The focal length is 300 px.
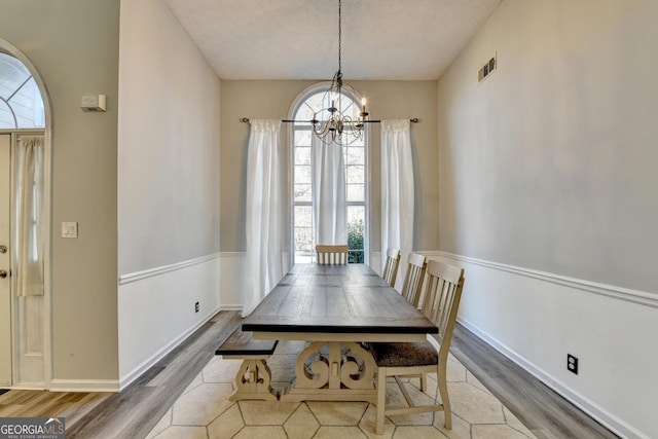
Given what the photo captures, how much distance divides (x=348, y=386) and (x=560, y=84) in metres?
2.49

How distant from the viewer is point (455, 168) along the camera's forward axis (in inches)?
147

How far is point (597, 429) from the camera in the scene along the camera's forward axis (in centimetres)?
173

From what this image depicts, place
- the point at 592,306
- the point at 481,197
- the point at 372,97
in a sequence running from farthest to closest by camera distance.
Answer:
the point at 372,97
the point at 481,197
the point at 592,306

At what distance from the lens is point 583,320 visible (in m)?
1.93

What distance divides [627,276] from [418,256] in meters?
1.16

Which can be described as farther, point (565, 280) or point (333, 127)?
point (333, 127)

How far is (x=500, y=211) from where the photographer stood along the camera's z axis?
282 centimetres

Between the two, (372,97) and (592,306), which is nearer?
(592,306)

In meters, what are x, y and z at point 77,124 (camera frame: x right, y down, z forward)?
(-1.78, -0.67, 2.15)

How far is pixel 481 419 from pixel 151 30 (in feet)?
12.3

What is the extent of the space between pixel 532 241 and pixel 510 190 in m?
0.51

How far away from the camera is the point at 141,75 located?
240 centimetres

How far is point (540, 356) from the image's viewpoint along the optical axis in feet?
7.50

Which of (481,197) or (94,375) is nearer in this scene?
(94,375)

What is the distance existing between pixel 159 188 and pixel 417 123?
3292 mm

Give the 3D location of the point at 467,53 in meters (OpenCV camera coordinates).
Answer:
(1.56, -1.86, 3.42)

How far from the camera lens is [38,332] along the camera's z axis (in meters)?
2.24

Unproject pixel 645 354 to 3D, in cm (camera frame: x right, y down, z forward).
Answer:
(163, 70, 157)

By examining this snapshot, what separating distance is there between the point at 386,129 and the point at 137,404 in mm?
3842

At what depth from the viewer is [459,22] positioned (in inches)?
120

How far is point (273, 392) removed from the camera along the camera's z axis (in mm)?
2029

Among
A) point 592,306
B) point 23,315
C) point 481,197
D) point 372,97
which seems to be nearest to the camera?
point 592,306
